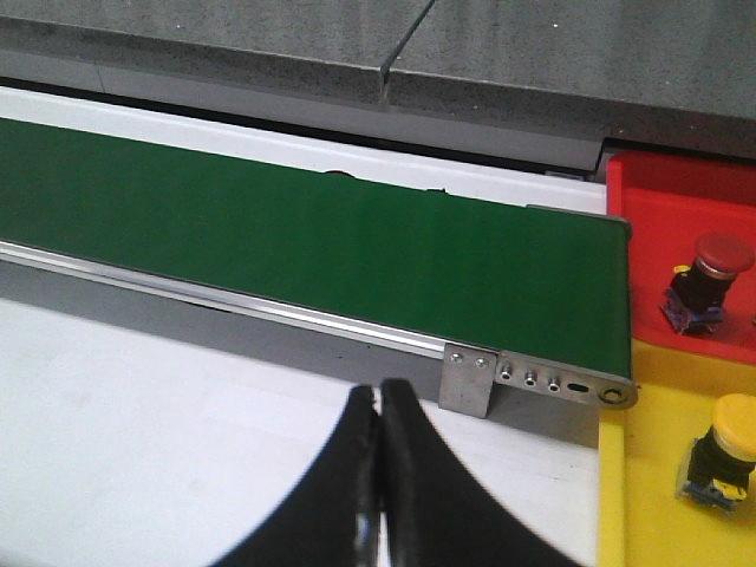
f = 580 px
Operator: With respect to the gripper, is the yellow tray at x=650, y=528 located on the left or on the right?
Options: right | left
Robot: right
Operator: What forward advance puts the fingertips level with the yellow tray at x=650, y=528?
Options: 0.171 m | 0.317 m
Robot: 0.171 m
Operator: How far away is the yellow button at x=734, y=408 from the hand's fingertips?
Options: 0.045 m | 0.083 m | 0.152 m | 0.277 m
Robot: 0.277 m
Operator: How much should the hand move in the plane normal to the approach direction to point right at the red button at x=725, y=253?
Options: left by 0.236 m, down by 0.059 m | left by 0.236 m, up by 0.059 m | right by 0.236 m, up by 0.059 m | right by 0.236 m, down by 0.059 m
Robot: right by 0.236 m, down by 0.059 m
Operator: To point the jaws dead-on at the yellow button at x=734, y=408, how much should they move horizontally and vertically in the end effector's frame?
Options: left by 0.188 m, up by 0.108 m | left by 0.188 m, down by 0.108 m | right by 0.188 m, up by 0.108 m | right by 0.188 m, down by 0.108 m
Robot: right by 0.188 m, down by 0.108 m
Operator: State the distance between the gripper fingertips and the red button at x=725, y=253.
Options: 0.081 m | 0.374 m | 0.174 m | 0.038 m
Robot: 0.374 m
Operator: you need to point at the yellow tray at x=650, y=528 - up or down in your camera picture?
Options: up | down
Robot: down
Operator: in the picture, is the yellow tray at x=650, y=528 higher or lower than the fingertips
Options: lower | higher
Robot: lower
